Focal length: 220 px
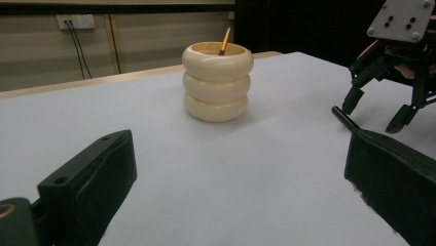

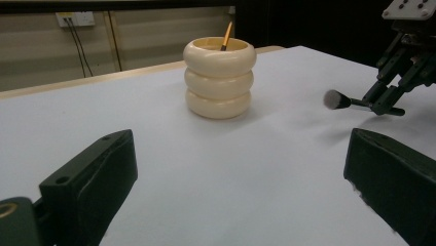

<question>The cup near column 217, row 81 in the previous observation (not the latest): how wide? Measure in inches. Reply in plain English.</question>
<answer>The width of the cup near column 217, row 81 in the previous observation (not the latest) is 3.8 inches.</answer>
